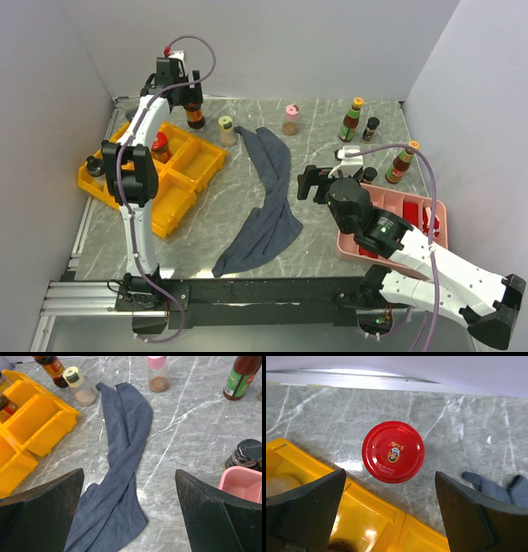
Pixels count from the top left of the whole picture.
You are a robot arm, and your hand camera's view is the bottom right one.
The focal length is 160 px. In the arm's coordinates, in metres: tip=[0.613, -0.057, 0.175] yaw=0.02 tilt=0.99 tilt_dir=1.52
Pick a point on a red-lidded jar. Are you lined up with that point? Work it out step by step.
Red-lidded jar: pixel (393, 452)
Spot straight below the gripper: (389, 473)
Offset right in the picture ≈ 0.003 m
Offset up in the picture ≈ 0.022 m
Picture right, in the arm's axes = (cos(yaw), sin(yaw)) = (cos(0.02), sin(0.02)) = (1.000, 0.020)
Picture up, in the arm's axes = (-sin(yaw), cos(yaw)) = (-0.020, 1.000)
Move = offset right × picture right + offset up × picture up = 0.003 × (1.000, 0.020) + 0.022 × (-0.020, 1.000) = (0.003, 0.022) m
Goal = tip + move = (0.613, -0.057) + (0.003, 0.022) = (0.616, -0.035) m
Distance to move = √(0.003² + 0.022²) = 0.022 m
Lined up (within 0.02 m)? 0.022 ≥ 0.02, so no
